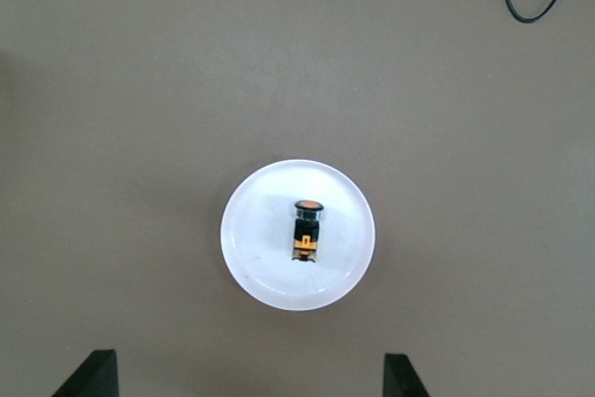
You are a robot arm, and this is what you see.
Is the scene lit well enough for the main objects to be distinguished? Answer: Yes, adequately lit
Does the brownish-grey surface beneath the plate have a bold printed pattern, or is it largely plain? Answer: Largely plain
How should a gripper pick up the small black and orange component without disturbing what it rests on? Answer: Grasp it gently by its sides and lift it straight up without pressing on the plate.
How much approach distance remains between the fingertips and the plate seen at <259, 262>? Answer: 39.4 cm from the fingertips.
